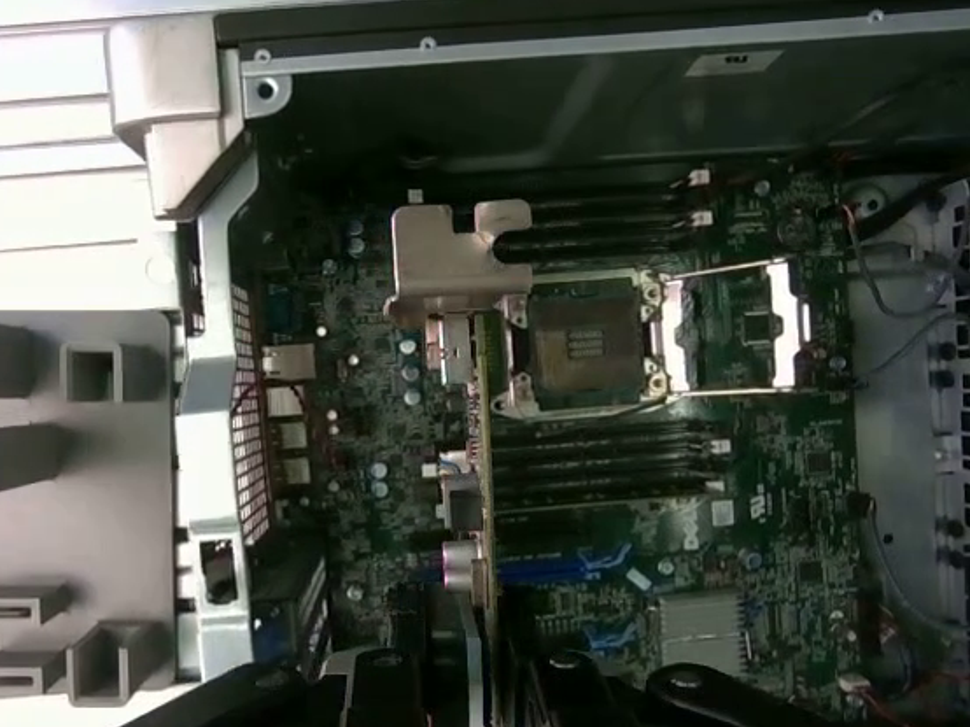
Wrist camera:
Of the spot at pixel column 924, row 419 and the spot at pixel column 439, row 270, the spot at pixel column 439, row 270 is higher.
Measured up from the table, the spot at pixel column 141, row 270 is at 0.000 m.
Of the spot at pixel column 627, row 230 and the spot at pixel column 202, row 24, the spot at pixel column 202, row 24 is higher.
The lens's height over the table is 0.376 m.
